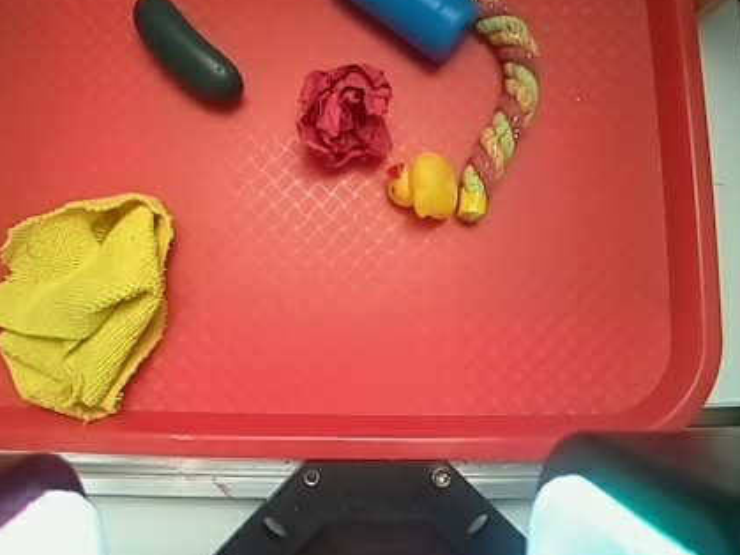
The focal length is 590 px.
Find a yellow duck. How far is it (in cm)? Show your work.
Location: (422, 186)
Edges: (387, 186), (456, 186)
Size in pixels = 456 - 387 = 69 px
Real size ≈ 3.2 cm
Depth = focal length · real size / size in pixels = 590 · 3.2 / 69 = 27.4 cm
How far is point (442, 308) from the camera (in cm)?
28.9
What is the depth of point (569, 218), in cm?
29.0
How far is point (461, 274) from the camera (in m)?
0.290
